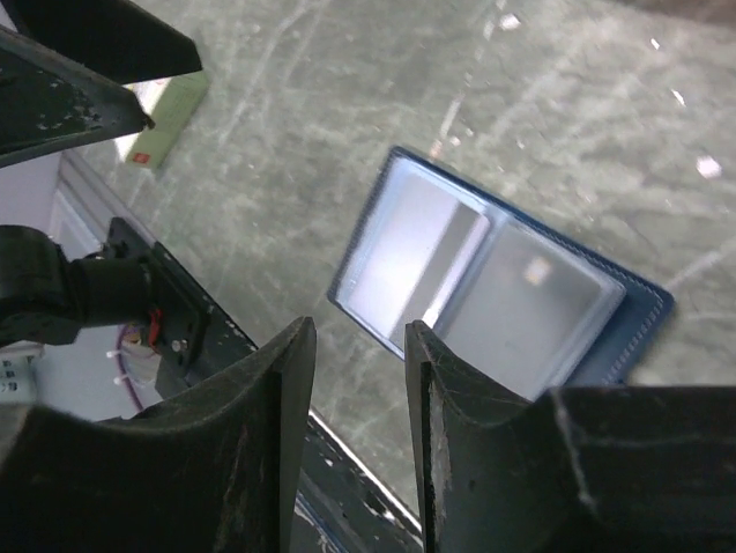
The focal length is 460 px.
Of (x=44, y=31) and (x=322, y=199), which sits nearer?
(x=44, y=31)

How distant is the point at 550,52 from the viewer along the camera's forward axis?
0.204m

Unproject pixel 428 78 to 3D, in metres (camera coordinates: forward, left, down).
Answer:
(0.246, -0.033, -0.108)

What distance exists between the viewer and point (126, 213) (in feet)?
1.596

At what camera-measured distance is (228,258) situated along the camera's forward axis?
371 millimetres

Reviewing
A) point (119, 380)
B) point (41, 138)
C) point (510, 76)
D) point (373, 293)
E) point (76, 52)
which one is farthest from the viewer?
point (119, 380)

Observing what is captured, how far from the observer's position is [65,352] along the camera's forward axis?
616 millimetres

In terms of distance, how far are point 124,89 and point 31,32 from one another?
0.062m

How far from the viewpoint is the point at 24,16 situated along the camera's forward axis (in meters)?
0.183

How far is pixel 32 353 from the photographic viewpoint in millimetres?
698

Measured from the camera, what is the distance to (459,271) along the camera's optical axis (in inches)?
8.82

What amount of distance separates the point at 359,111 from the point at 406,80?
3.6 cm

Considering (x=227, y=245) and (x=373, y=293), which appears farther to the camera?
(x=227, y=245)

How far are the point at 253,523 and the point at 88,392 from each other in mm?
592

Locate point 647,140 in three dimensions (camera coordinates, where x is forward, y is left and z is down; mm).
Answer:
(181, -114, -55)

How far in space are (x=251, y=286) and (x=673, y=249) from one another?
276 mm

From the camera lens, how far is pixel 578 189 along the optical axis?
0.652ft

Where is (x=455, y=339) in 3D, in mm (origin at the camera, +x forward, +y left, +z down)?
(224, -43, 31)

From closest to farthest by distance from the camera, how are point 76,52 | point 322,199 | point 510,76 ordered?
point 76,52
point 510,76
point 322,199

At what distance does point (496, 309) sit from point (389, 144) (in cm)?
11.7

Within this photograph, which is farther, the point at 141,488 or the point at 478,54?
the point at 478,54

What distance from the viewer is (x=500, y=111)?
220 mm

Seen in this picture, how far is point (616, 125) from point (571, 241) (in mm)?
52
